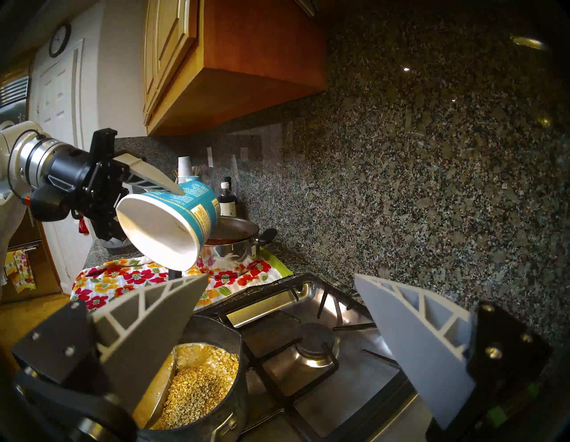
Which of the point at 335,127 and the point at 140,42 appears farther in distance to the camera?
the point at 140,42

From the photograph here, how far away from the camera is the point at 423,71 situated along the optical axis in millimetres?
296

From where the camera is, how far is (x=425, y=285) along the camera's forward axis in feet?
1.193

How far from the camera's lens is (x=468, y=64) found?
23.7 centimetres

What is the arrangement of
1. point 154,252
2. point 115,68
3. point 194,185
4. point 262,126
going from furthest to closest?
point 115,68 > point 262,126 > point 194,185 > point 154,252

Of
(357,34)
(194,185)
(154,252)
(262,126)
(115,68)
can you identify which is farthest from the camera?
(115,68)

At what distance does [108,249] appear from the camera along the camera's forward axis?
687mm

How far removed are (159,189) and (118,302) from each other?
185 mm

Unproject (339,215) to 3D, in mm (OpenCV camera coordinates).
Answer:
(138, -7, 510)

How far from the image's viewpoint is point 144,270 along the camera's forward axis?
59.1cm

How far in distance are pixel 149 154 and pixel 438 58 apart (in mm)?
1608

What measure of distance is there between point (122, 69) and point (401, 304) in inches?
73.15

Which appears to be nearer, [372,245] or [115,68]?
[372,245]

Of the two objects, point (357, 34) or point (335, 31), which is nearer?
point (357, 34)

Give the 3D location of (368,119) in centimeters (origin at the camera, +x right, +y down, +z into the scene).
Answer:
(17.0, -19.3, 40.0)

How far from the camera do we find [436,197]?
0.327 metres

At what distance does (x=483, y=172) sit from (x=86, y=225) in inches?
80.67

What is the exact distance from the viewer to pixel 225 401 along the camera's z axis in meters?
0.162

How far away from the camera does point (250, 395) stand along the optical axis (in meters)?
0.254

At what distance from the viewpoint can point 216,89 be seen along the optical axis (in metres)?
0.452

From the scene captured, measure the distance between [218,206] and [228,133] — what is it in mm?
788

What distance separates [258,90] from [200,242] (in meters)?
0.413

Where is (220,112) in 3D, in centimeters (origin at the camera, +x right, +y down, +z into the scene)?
(-21.7, -37.6, 74.0)
